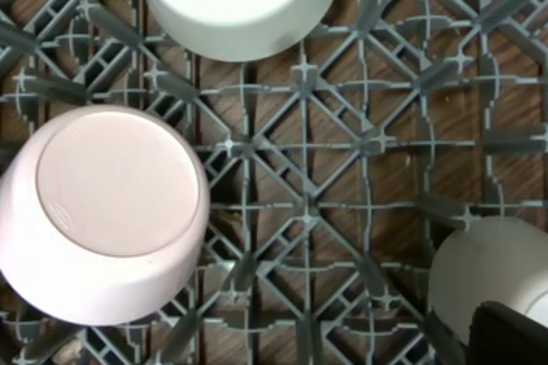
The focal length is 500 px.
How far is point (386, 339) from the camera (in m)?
0.312
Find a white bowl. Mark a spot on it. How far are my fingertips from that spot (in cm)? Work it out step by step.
Where the fingertips would meet: pixel (226, 327), depth ≈ 9.5 cm
White bowl: pixel (101, 215), depth ≈ 24.0 cm
Forward = object depth − fingertip depth = 24.0 − 9.5 = 14.5 cm
Right of the fingertips ≈ -6.0 cm
Down from the fingertips ≈ 0.0 cm
Distance = √(forward² + right² + down²) = √(14.5² + (-6.0)² + 0.0²) = 15.7 cm
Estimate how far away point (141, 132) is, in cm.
27.1
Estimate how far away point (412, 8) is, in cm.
31.9
